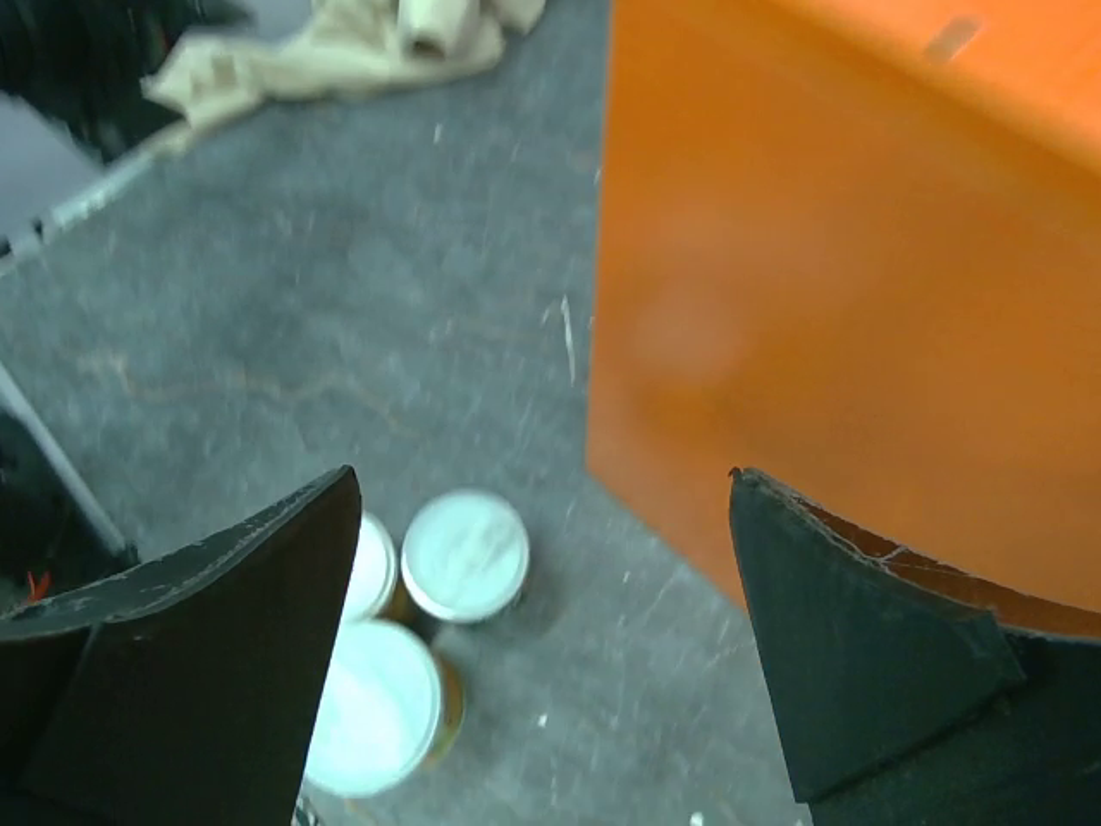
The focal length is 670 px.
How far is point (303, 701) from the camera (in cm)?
11.6
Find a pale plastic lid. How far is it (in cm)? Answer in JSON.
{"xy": [465, 549], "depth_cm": 35.6}
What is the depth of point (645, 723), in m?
0.383
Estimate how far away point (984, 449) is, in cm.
15.9
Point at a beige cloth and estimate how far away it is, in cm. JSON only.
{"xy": [362, 47], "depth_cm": 58.9}
